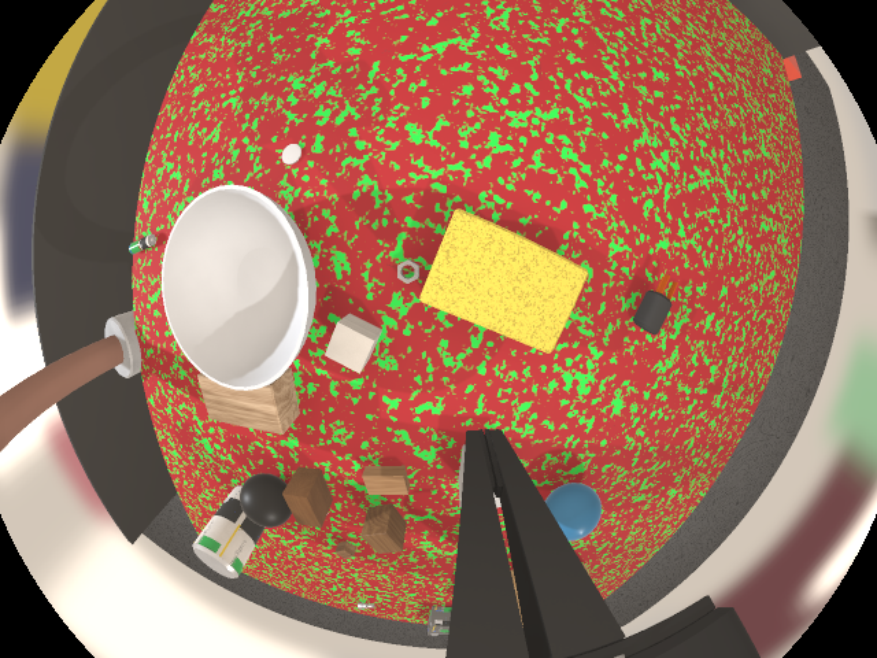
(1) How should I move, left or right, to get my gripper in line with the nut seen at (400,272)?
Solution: Left.
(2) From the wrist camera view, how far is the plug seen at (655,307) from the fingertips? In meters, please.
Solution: 0.189 meters.
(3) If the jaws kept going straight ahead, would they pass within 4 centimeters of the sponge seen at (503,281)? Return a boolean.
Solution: False
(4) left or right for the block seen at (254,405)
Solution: Left.
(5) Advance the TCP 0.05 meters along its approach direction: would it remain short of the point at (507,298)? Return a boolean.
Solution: True
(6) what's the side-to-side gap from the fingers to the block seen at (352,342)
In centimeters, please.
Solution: 8.5 centimeters left.
